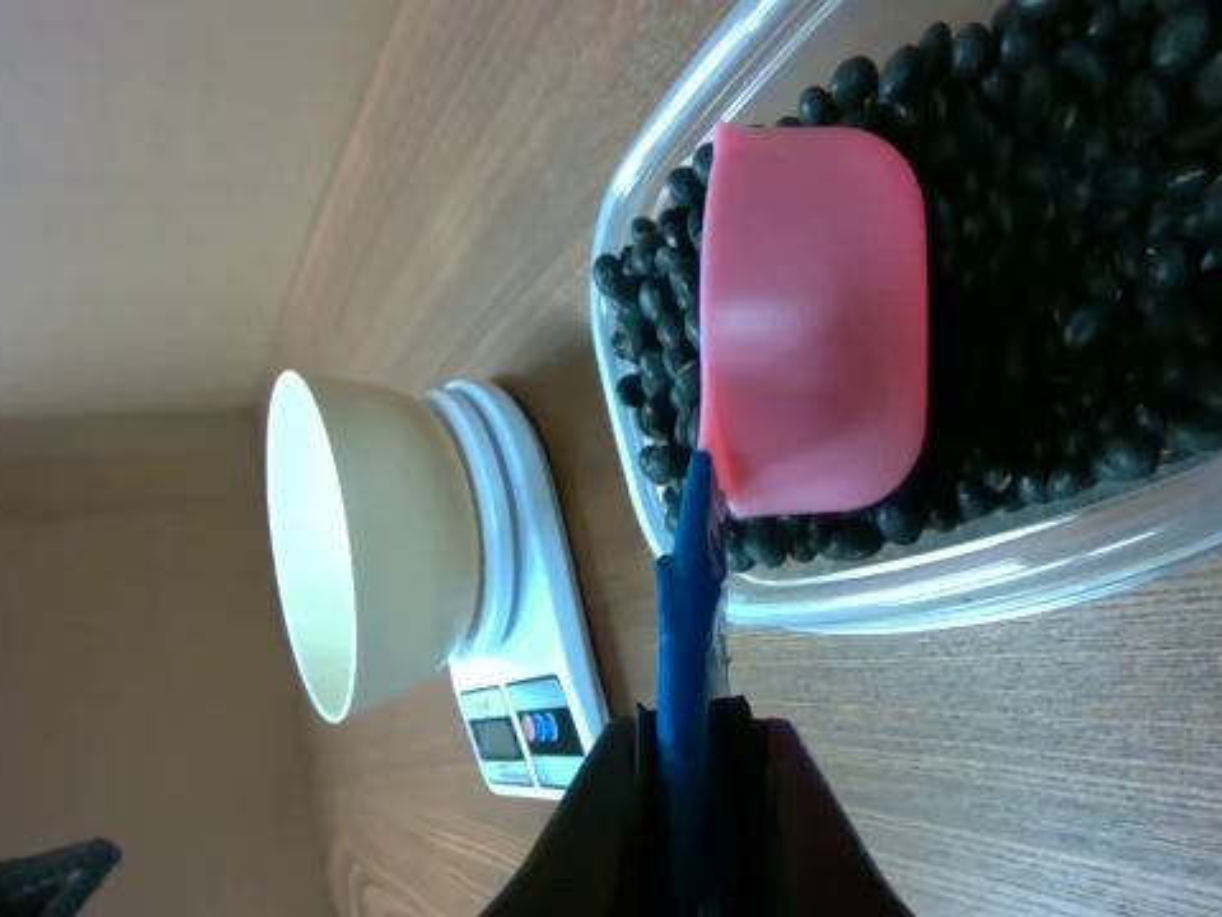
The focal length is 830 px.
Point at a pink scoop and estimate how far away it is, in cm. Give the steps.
Pixel: (813, 345)
Edge pixels: (814, 128), (814, 510)
Span in the image = 510 − 128 = 382 px
True span ≈ 6.1 cm
Distance = focal length × true span / span in the image = 830 × 6.1 / 382 = 13.3 cm
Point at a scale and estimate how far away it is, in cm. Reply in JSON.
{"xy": [525, 678], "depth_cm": 40.1}
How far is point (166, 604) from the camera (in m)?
0.983
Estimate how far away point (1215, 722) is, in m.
0.173
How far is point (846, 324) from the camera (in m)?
0.124
